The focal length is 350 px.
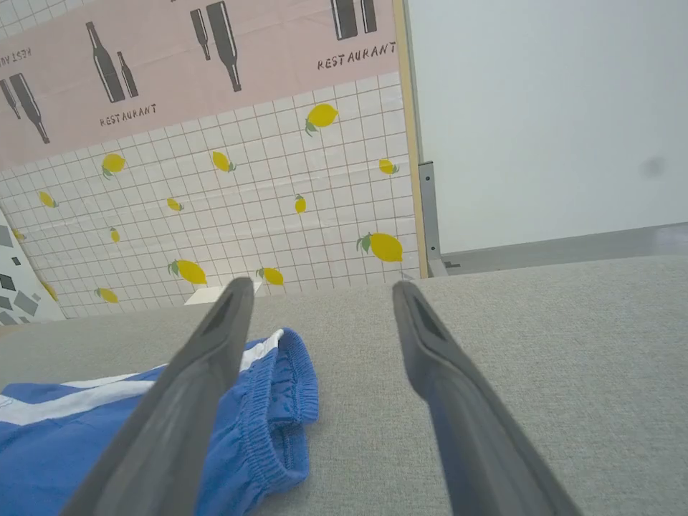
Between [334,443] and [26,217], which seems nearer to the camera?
[334,443]

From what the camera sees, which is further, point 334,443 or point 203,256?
point 203,256

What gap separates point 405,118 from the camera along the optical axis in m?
0.798

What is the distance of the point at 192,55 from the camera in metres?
0.775

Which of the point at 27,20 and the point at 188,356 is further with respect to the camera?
the point at 27,20

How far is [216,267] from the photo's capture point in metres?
1.012

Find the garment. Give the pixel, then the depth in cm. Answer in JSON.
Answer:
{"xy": [31, 443], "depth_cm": 24.0}

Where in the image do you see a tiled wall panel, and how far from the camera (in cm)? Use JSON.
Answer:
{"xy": [210, 185], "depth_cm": 90.4}

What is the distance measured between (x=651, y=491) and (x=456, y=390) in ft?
0.657

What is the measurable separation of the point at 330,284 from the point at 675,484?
2.699ft

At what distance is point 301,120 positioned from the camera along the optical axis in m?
0.818

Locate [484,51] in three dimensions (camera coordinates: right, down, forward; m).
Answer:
(0.326, -0.481, 0.847)

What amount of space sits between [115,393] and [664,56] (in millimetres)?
1209

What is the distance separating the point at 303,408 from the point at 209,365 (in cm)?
18.4

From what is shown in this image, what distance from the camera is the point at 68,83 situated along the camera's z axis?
0.817 meters

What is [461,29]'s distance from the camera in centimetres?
83.0

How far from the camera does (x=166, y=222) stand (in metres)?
0.963

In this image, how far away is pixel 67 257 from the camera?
41.26 inches

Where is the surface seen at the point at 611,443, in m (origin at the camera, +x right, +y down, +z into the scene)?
(0.155, 0.107, 0.215)
